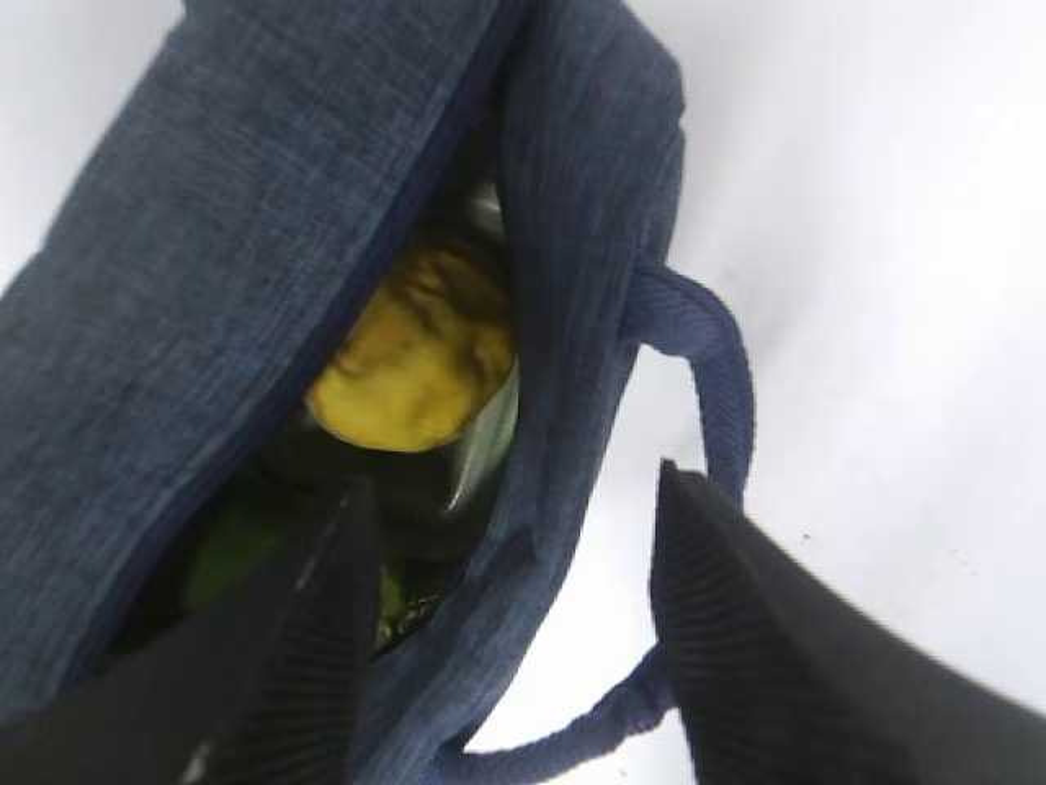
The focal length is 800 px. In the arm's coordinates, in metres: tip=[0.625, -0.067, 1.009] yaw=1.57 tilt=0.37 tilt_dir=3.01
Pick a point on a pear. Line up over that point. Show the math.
Pear: pixel (417, 368)
Going straight down, the gripper lands at: (483, 394)
Error right in the picture ≈ -0.020 m
Error up in the picture ≈ 0.019 m
Picture right, in the arm's axes = (cos(yaw), sin(yaw)) = (cos(1.57), sin(1.57)) = (0.001, 1.000)
Picture up, in the arm's axes = (-sin(yaw), cos(yaw)) = (-1.000, 0.001)
Move = error right × picture right + error up × picture up = -0.020 × (0.001, 1.000) + 0.019 × (-1.000, 0.001) = (-0.019, -0.020) m
Target = tip + move = (0.625, -0.067) + (-0.019, -0.020) = (0.606, -0.087) m
Length of the move = √((-0.019)² + (-0.020)²) = 0.028 m
Lined up before moving (within 0.02 m)? 0.028 ≥ 0.02, so no
